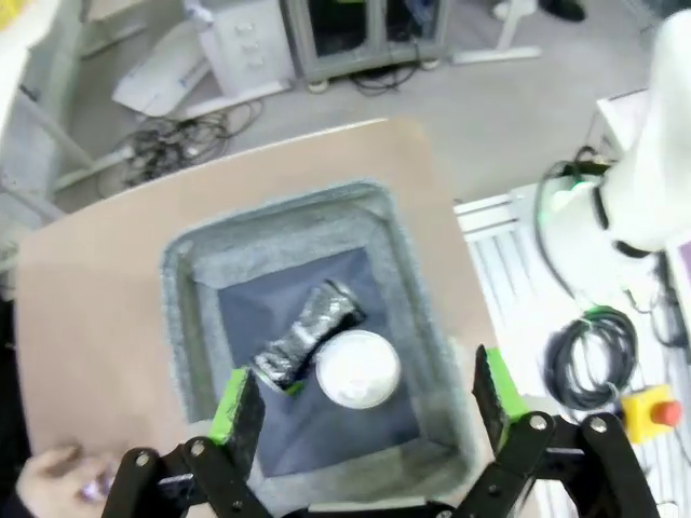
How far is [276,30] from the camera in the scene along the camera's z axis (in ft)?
4.25

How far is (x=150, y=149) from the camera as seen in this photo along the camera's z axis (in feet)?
4.99

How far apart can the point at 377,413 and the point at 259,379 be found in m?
0.12

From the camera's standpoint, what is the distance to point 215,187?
441 mm

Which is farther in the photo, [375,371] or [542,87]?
[542,87]

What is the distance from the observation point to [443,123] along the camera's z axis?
4.759 ft

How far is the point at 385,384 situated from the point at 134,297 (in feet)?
1.05

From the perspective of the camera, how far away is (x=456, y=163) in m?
1.39

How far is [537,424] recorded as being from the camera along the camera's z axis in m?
0.09

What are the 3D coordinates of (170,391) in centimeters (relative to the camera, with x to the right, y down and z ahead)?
(-18.9, 13.5, 37.7)

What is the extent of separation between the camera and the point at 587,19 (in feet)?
5.49

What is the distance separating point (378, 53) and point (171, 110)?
37.60 inches

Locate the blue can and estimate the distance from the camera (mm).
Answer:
(356, 370), 241 mm

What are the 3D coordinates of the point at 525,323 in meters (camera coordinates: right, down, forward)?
(0.256, 0.083, 0.518)

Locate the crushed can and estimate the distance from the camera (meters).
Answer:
(306, 336), 0.344 meters

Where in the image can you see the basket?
(400,253)

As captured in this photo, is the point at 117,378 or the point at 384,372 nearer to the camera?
the point at 384,372

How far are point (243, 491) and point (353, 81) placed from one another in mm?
1689

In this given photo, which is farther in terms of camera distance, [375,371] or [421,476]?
[421,476]

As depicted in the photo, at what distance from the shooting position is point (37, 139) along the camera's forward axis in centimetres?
139.2
